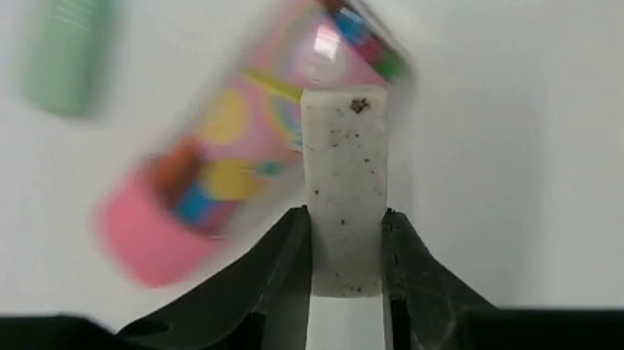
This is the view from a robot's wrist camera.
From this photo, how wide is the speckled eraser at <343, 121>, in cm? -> 2.0 centimetres
